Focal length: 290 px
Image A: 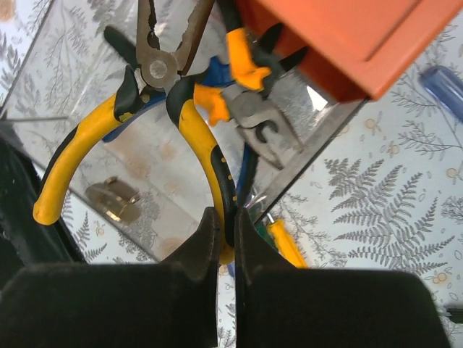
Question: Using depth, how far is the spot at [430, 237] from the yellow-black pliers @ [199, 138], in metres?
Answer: approximately 0.265 m

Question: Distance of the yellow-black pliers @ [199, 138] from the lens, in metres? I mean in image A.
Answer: approximately 0.134 m

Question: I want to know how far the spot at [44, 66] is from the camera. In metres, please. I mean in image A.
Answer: approximately 0.298 m

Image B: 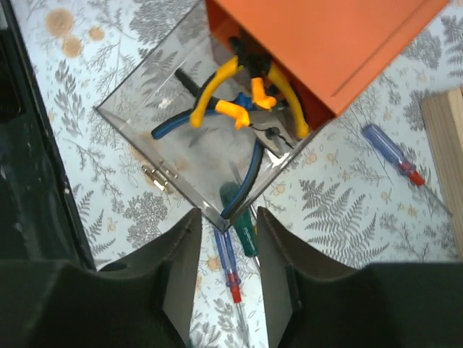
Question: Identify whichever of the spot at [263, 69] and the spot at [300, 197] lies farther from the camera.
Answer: the spot at [300, 197]

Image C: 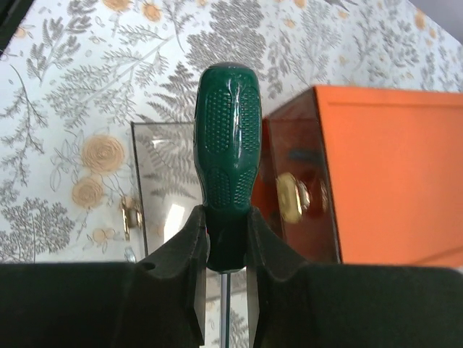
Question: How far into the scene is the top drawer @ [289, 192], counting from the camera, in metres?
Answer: approximately 0.225 m

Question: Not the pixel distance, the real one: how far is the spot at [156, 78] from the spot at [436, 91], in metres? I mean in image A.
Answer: approximately 0.240 m

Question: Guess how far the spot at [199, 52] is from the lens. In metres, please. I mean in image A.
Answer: approximately 0.272 m

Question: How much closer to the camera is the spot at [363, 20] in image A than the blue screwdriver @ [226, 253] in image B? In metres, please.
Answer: 0.243 m

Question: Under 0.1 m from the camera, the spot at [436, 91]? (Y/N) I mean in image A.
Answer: N

